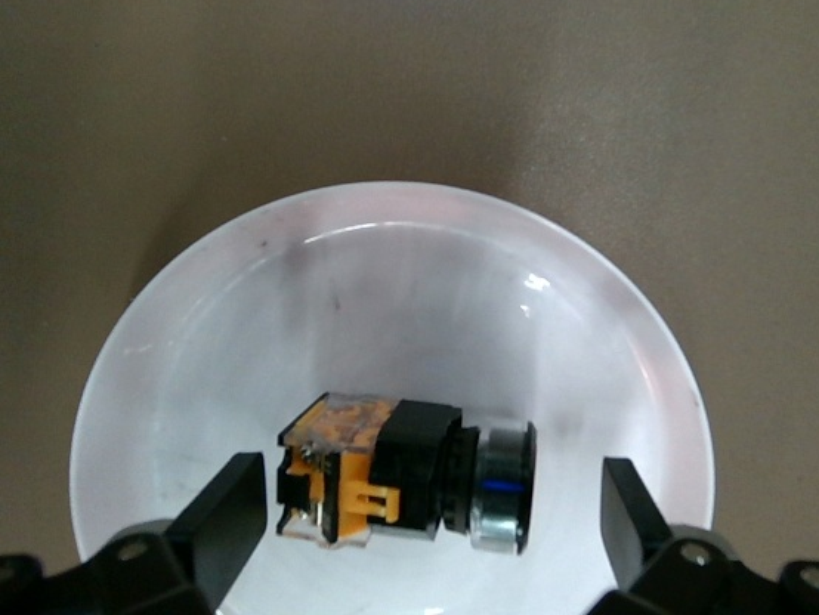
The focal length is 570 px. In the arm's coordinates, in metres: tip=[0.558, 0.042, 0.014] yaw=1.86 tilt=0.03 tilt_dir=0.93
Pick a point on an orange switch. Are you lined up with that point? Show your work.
Orange switch: at (405, 488)
Going straight down, the gripper lands at: (439, 470)
Error right in the picture ≈ -0.008 m
Error up in the picture ≈ 0.005 m, after correcting for the viewing angle (in raw pixels, the point is below the landing spot)
Picture right, in the arm's axes = (cos(yaw), sin(yaw)) = (cos(1.86), sin(1.86)) = (-0.285, 0.958)
Picture up, in the arm's axes = (-sin(yaw), cos(yaw)) = (-0.958, -0.285)
Move = error right * picture right + error up * picture up = -0.008 * (-0.285, 0.958) + 0.005 * (-0.958, -0.285) = (-0.003, -0.009) m
Goal = tip + move = (0.558, 0.042) + (-0.003, -0.009) = (0.555, 0.033) m
Distance to move = sqrt((-0.003)^2 + (-0.009)^2) = 0.009 m
Lined up (within 0.02 m)? 0.009 < 0.02, so yes
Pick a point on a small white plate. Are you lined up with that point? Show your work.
Small white plate: at (385, 274)
Going straight down, the gripper lands at: (439, 470)
Error right in the picture ≈ -0.015 m
Error up in the picture ≈ 0.055 m
Picture right, in the arm's axes = (cos(yaw), sin(yaw)) = (cos(1.86), sin(1.86)) = (-0.285, 0.958)
Picture up, in the arm's axes = (-sin(yaw), cos(yaw)) = (-0.958, -0.285)
Move = error right * picture right + error up * picture up = -0.015 * (-0.285, 0.958) + 0.055 * (-0.958, -0.285) = (-0.048, -0.030) m
Goal = tip + move = (0.558, 0.042) + (-0.048, -0.030) = (0.510, 0.012) m
Distance to move = sqrt((-0.048)^2 + (-0.030)^2) = 0.057 m
Lined up (within 0.02 m)? 0.057 >= 0.02, so no
